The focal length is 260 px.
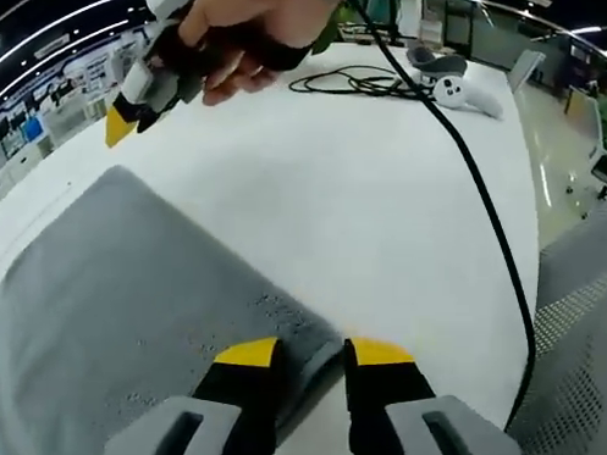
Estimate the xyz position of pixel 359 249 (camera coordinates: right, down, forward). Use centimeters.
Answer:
(3.7, 1.5, 17.1)

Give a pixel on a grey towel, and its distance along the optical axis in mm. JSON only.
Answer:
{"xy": [125, 316], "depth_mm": 137}

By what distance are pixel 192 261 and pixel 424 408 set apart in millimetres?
162

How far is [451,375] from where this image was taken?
4.01 inches

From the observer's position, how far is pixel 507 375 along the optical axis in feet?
0.30

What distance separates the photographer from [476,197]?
0.649ft

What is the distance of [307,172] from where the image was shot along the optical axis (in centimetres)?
24.3

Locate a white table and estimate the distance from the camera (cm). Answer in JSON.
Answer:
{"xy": [358, 206], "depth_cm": 20.2}

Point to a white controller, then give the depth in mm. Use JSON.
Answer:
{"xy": [467, 93], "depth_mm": 337}

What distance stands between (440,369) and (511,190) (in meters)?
0.20

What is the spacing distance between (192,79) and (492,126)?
43.0cm

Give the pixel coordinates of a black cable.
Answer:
[487,206]

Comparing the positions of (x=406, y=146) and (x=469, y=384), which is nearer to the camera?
(x=469, y=384)

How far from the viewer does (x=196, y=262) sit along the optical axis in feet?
0.55

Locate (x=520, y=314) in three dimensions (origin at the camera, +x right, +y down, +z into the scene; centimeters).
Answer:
(13.6, 5.7, 11.5)

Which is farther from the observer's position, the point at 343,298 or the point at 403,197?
the point at 403,197

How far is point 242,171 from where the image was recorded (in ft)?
0.84

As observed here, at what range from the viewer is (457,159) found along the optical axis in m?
0.24

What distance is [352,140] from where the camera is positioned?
0.935 ft

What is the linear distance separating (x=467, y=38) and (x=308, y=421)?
21.811 feet

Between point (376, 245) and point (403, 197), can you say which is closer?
point (376, 245)
